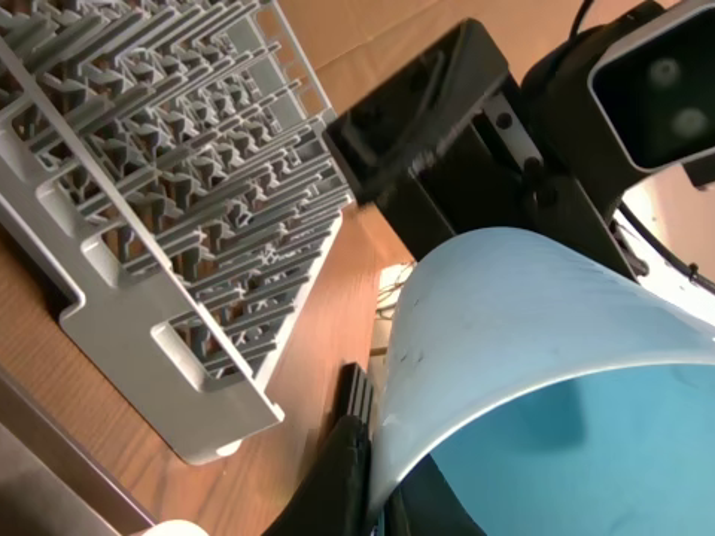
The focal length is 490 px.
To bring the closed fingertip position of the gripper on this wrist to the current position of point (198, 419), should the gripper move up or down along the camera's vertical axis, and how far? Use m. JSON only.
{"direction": "down", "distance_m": 0.080}

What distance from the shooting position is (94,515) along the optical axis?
0.311m

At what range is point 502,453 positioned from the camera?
0.428 feet

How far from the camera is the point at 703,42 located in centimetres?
13.9

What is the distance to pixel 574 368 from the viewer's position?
6.5cm

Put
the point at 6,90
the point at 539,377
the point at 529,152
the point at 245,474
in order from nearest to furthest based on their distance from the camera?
the point at 539,377
the point at 529,152
the point at 6,90
the point at 245,474

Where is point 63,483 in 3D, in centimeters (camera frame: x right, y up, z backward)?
(-18.3, -13.4, -30.2)

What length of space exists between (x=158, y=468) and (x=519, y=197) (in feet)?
1.102

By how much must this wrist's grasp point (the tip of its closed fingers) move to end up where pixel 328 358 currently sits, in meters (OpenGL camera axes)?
(-0.041, -0.089, -0.569)

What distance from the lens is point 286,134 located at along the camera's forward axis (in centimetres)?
65.6

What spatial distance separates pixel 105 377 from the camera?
357 mm

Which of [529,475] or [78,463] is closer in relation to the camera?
[529,475]

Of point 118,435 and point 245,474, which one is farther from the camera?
point 245,474

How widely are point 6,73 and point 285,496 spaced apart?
41.9 centimetres

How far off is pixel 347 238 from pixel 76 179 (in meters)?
0.608

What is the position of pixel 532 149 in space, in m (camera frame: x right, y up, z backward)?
(0.064, 0.043, -0.175)

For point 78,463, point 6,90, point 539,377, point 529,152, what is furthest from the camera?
point 78,463

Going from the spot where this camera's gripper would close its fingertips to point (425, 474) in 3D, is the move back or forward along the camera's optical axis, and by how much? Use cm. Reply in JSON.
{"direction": "back", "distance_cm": 2.7}

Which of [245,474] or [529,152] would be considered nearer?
[529,152]

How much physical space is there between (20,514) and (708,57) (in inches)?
15.08

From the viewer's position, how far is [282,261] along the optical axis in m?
0.551

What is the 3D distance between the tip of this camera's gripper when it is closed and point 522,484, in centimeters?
5.9

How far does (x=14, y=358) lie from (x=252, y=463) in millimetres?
235

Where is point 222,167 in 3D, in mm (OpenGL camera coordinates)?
(-154, 115, -556)

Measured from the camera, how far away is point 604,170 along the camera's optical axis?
0.170 m

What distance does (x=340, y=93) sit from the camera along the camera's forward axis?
2.699ft

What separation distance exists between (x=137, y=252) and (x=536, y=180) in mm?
246
